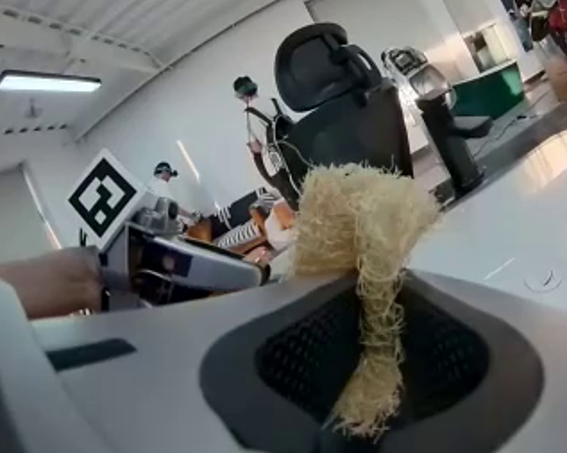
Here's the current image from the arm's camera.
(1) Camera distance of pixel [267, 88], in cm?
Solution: 328.1 centimeters
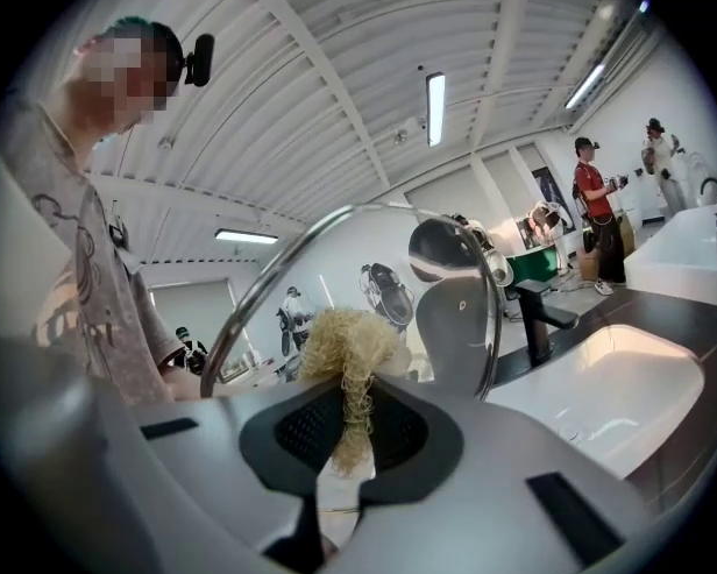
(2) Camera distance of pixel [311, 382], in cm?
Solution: 8.7 centimeters
